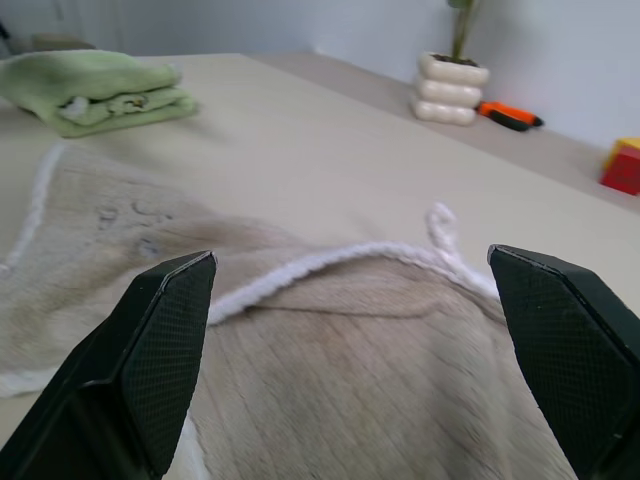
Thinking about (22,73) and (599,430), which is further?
(22,73)

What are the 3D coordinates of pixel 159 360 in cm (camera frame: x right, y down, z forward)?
(-2.7, 2.1, 6.8)

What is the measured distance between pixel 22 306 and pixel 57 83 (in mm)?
260

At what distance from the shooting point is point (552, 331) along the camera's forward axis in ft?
0.25

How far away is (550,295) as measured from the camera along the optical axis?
0.08 metres

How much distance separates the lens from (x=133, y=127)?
41.1 cm

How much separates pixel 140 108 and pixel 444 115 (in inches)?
15.90

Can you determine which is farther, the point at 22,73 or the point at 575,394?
the point at 22,73

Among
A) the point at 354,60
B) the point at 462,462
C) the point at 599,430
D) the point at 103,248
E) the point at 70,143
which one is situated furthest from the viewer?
the point at 354,60

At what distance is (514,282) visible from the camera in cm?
9.1

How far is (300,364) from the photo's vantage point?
0.17 meters

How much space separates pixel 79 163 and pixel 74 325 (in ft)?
0.54

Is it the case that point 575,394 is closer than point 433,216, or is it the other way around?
point 575,394

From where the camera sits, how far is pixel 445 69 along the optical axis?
1.769 ft

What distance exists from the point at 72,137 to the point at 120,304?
1.245 feet

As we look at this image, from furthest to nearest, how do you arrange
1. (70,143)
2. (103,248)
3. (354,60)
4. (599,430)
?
(354,60) → (70,143) → (103,248) → (599,430)

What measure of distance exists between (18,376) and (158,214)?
0.13 metres

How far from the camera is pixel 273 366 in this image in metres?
0.17

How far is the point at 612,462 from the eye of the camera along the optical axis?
0.06 meters

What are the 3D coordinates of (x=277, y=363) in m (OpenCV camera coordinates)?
(-0.017, 0.055, 0.175)

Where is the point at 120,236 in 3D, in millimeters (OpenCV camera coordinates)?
(-117, -2, 234)

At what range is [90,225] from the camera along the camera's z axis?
25.2cm
